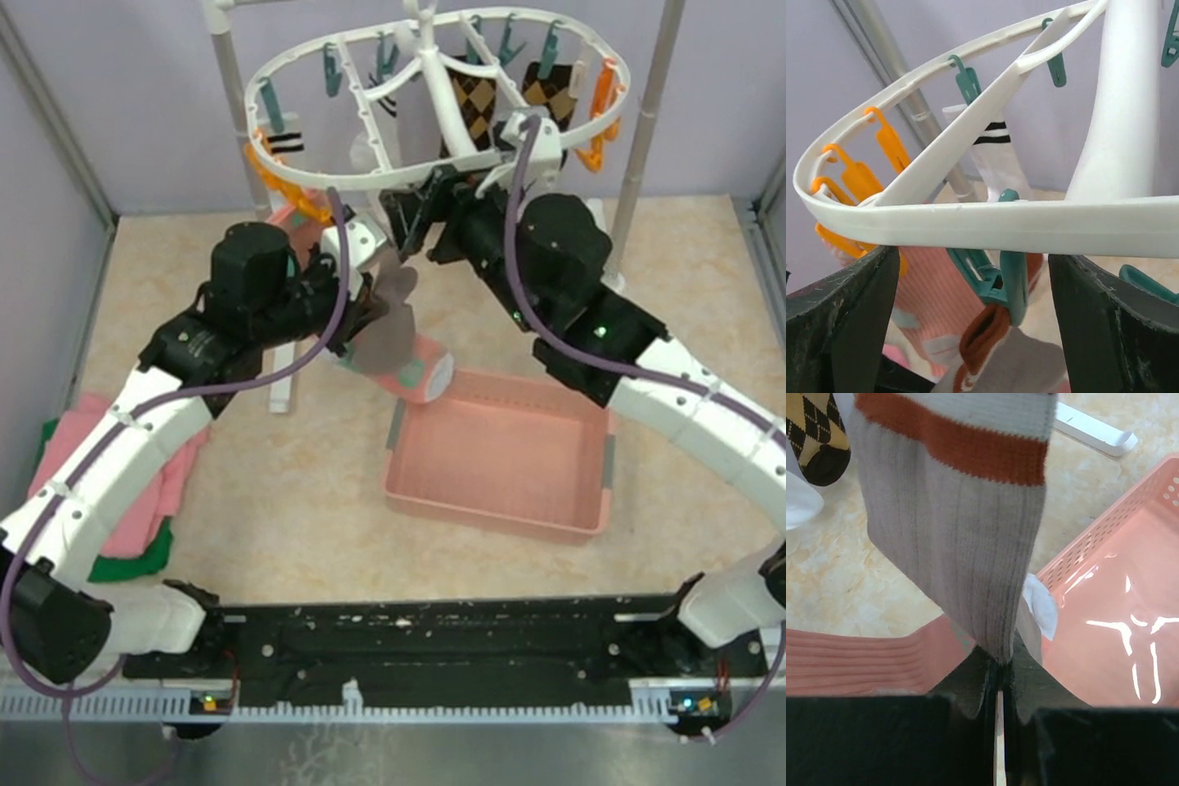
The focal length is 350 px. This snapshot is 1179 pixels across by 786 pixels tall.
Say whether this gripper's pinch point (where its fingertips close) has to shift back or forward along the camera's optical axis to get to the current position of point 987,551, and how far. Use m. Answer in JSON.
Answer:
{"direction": "back", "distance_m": 0.061}

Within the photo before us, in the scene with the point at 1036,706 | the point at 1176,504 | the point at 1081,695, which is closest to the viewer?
the point at 1036,706

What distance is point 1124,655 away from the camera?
15.94 inches

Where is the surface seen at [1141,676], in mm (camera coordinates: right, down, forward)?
(182, 100, 395)

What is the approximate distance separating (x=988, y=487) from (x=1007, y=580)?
24 mm

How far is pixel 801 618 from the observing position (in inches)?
19.03

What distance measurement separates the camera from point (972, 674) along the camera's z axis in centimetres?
9.2

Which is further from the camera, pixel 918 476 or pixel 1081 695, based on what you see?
pixel 1081 695

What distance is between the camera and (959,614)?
11.0 centimetres

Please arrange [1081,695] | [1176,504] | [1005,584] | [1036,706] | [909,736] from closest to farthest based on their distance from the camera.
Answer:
1. [909,736]
2. [1036,706]
3. [1005,584]
4. [1081,695]
5. [1176,504]

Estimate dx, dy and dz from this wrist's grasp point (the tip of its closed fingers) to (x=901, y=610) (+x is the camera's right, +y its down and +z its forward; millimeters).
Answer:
(-113, 8, 317)

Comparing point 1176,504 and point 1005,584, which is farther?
point 1176,504

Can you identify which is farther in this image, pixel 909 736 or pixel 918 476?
pixel 918 476

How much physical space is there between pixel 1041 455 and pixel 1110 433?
48.6cm

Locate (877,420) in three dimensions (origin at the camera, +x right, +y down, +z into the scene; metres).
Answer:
(-0.028, -0.046, 0.097)

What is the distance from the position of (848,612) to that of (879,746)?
475mm

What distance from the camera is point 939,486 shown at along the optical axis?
0.087m

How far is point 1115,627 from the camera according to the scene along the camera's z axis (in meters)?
0.416

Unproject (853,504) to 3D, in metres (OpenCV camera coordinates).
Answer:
(-0.189, -0.126, 0.529)

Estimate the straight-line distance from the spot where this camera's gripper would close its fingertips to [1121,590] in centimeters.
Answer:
32.5

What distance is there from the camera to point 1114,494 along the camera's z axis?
47.4 cm

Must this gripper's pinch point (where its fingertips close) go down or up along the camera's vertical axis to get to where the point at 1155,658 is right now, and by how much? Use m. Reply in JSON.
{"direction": "down", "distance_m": 0.061}

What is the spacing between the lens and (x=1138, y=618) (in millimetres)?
416

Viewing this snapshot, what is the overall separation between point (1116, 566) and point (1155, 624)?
0.083 m

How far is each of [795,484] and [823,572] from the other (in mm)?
119

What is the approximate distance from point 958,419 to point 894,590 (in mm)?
419

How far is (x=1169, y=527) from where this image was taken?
0.445 metres
